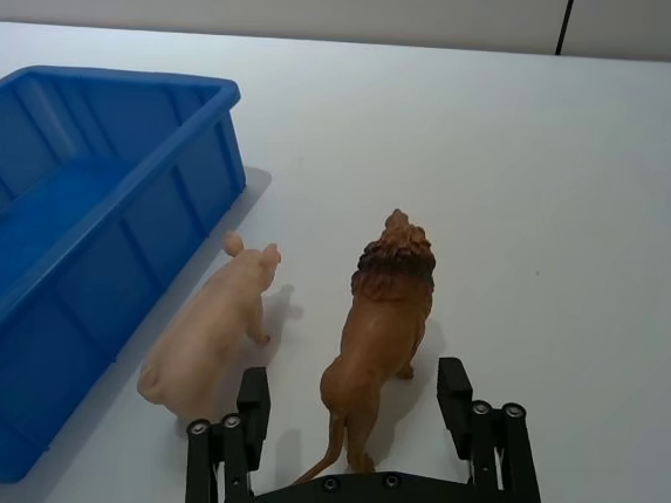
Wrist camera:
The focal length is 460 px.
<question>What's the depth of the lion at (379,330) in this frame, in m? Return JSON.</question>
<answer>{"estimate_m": 0.170}</answer>
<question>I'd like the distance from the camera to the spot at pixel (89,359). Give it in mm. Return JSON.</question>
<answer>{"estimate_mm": 218}</answer>
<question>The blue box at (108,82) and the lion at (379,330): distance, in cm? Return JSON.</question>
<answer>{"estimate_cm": 26.4}</answer>
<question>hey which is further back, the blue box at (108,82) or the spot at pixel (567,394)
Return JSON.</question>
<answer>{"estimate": "blue box at (108,82)"}</answer>
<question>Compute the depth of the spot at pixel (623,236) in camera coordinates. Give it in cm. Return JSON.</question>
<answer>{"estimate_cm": 26.4}</answer>
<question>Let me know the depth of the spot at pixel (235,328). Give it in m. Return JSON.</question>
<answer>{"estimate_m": 0.194}</answer>
